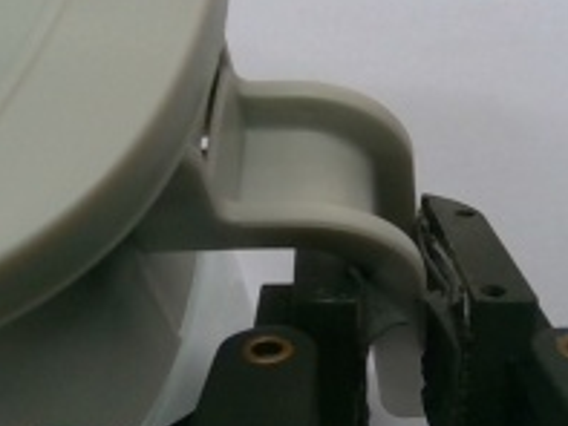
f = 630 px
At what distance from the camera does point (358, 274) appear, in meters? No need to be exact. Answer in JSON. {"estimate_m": 0.09}
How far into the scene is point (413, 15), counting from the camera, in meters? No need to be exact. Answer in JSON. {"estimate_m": 0.23}
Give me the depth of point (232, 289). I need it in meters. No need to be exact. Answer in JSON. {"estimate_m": 0.18}
